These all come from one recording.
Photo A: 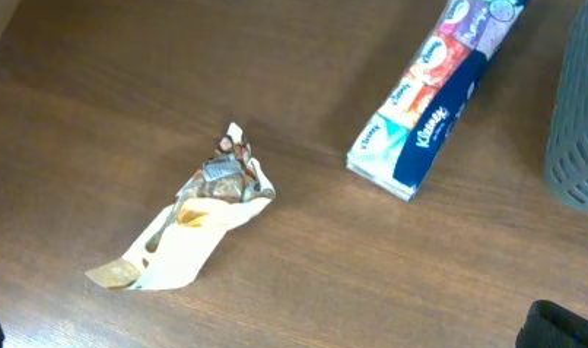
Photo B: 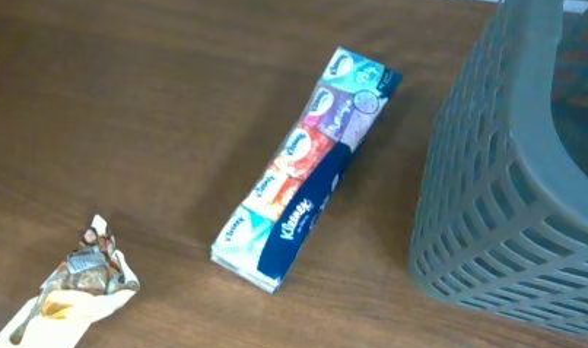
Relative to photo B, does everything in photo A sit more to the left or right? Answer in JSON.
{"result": "right"}
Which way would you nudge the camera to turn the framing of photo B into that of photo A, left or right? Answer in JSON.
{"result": "left"}
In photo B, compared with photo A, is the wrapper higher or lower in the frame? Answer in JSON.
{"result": "lower"}
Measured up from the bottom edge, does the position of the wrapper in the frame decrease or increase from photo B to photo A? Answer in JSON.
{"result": "increase"}
